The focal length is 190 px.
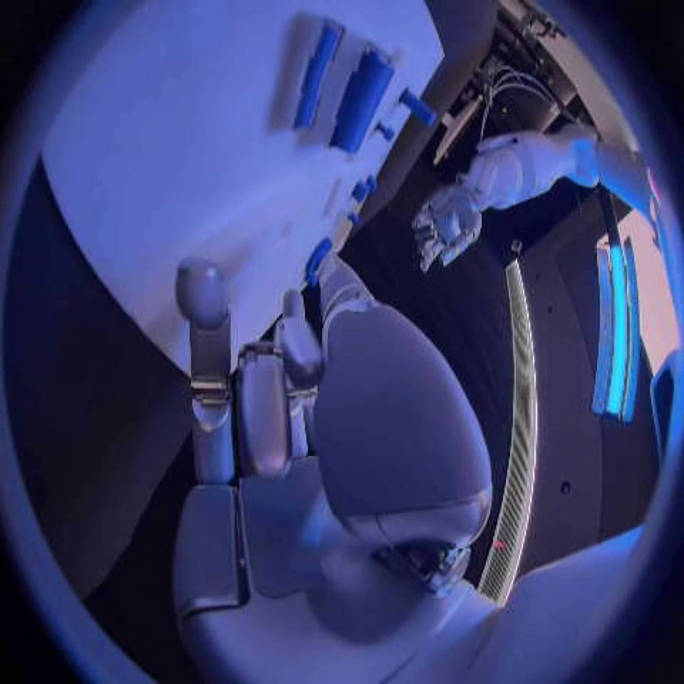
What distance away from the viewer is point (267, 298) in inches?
10.17

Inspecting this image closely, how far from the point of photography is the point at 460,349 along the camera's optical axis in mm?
1113

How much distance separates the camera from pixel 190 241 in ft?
0.298

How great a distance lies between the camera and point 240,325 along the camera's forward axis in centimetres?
22.8

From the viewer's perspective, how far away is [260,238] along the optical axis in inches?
6.12

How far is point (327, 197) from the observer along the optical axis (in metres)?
0.212

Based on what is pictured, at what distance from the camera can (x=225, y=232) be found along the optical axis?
0.114 m

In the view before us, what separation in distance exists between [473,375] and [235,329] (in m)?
1.416

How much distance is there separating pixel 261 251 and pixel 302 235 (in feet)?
0.251

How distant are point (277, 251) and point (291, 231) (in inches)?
0.94

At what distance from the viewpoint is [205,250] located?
107 mm

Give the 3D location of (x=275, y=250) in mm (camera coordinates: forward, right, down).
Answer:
(194, -67, -78)

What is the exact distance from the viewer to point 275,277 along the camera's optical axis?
9.42 inches

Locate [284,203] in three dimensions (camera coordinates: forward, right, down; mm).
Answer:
(152, -48, -98)

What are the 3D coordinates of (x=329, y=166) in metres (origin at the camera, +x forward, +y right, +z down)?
(0.168, -0.008, -0.143)
